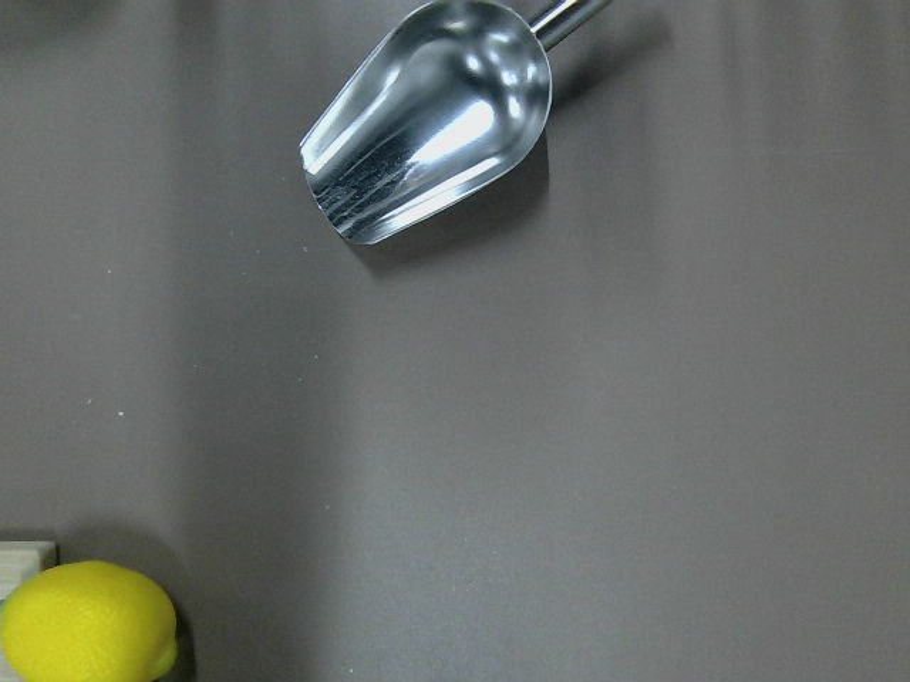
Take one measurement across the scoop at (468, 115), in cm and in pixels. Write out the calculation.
Real size ≈ 9.4 cm
Edge pixels: (388, 35), (517, 164)
Size in pixels = √((517 - 388)² + (164 - 35)²) = 182 px
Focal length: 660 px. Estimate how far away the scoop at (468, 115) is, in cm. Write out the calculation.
Depth = focal length × real size / size in pixels = 660 × 9.4 / 182 = 34.1 cm
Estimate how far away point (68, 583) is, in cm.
33.8
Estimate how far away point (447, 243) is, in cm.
37.7
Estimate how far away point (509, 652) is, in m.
0.375
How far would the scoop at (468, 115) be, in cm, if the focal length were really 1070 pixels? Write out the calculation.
Depth = focal length × real size / size in pixels = 1070 × 9.4 / 182 = 55.3 cm
